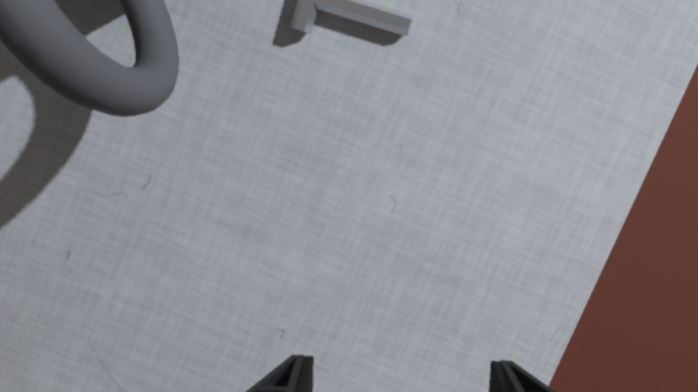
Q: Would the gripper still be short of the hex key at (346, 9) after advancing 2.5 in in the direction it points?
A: no
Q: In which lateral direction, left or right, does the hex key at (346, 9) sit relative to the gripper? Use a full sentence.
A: For alignment with the hex key at (346, 9), the direction of travel is left.
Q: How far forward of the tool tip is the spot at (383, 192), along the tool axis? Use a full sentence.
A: The approach-axis offset between the TCP and the spot at (383, 192) is 3.4 cm.
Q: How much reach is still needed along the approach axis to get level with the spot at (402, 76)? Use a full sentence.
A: Moving straight along its axis, the tool tip reaches the level of the spot at (402, 76) after 3.6 cm.
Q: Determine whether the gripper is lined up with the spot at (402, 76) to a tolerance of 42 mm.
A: no
